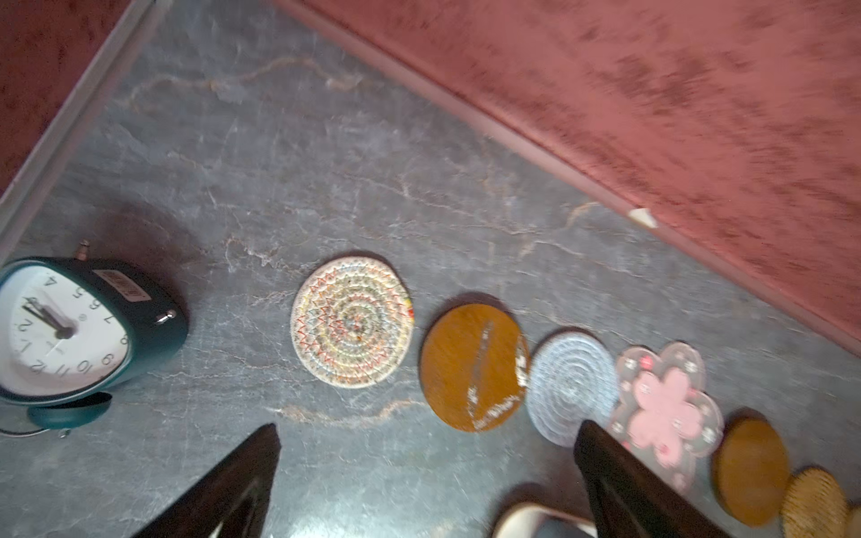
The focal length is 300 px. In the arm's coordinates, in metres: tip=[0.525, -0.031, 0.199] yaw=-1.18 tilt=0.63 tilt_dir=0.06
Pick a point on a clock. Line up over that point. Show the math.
Clock: pixel (84, 335)
Going straight down, the gripper lands at: (379, 352)
Offset right in the picture ~ -0.182 m
Offset up in the picture ~ 0.022 m
Picture right, in the arm's axes = (cos(yaw), sin(yaw)) = (cos(-1.18), sin(-1.18)) = (0.381, -0.925)
Picture up, in the arm's axes = (-sin(yaw), cos(yaw)) = (0.925, 0.381)
Move = offset right * picture right + offset up * picture up = -0.182 * (0.381, -0.925) + 0.022 * (0.925, 0.381) = (-0.049, 0.177) m
Goal = tip + move = (0.525, -0.031) + (-0.049, 0.177) = (0.476, 0.146) m
Distance to move = sqrt((-0.049)**2 + 0.177**2) = 0.184 m
Lined up before the move (within 0.02 m)? 0.184 >= 0.02, so no
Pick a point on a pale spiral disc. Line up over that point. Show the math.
Pale spiral disc: pixel (352, 322)
Going straight down, the gripper lands at: (379, 352)
Offset right in the picture ~ -0.024 m
Offset up in the picture ~ 0.025 m
Picture right, in the arm's axes = (cos(yaw), sin(yaw)) = (cos(-1.18), sin(-1.18)) = (0.381, -0.925)
Picture up, in the arm's axes = (-sin(yaw), cos(yaw)) = (0.925, 0.381)
Move = offset right * picture right + offset up * picture up = -0.024 * (0.381, -0.925) + 0.025 * (0.925, 0.381) = (0.014, 0.032) m
Goal = tip + move = (0.525, -0.031) + (0.014, 0.032) = (0.539, 0.001) m
Distance to move = sqrt(0.014**2 + 0.032**2) = 0.035 m
Lined up before the move (within 0.02 m)? 0.035 >= 0.02, so no
